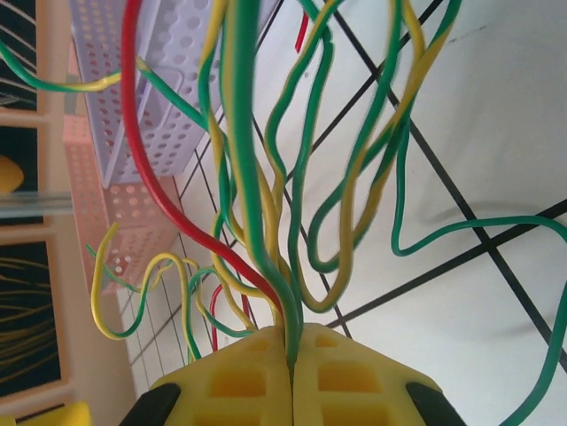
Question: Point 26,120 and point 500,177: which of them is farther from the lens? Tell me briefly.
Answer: point 26,120

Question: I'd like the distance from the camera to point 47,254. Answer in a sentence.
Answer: Its depth is about 780 millimetres.

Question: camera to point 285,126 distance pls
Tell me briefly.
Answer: 242 millimetres from the camera.

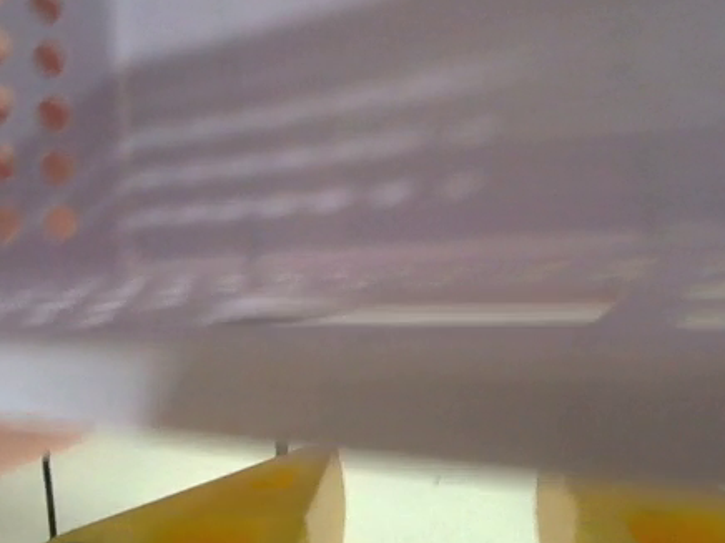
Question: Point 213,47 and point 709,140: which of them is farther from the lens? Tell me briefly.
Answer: point 213,47

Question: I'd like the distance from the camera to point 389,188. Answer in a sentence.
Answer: Its depth is about 153 millimetres.

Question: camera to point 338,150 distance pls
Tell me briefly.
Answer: 160 millimetres from the camera.

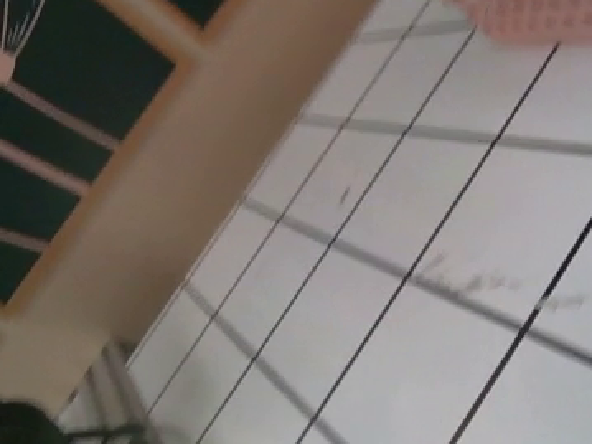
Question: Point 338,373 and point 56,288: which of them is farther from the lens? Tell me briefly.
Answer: point 56,288

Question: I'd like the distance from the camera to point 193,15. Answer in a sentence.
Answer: Its depth is about 693 millimetres.

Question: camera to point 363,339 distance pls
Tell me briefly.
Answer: 384 millimetres from the camera.

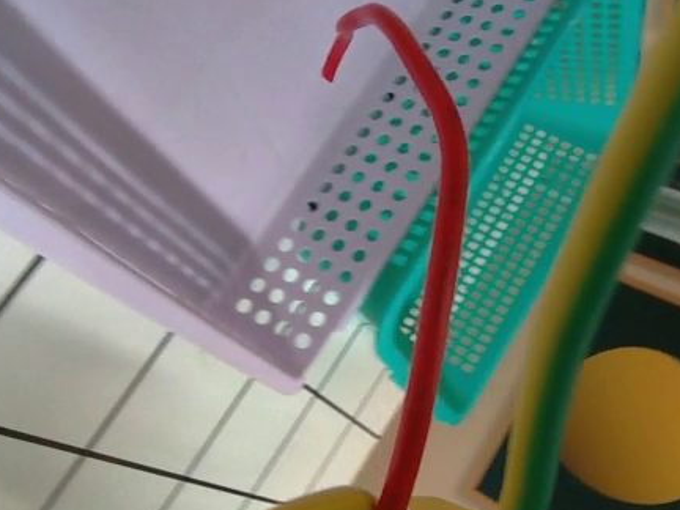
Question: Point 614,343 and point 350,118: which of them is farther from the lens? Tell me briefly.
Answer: point 614,343

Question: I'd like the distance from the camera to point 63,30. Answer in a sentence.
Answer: Its depth is about 254 millimetres.

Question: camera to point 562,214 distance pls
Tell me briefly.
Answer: 589 millimetres from the camera.

